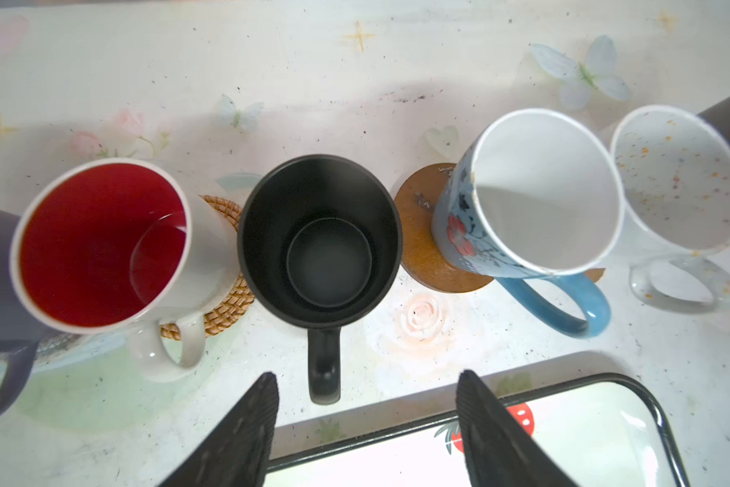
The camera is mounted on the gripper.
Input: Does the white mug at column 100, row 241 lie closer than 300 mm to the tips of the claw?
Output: Yes.
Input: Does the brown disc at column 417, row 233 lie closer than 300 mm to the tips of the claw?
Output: Yes.
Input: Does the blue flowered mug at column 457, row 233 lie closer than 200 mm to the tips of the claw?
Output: Yes.
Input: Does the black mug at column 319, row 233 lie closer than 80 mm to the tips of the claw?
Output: No.
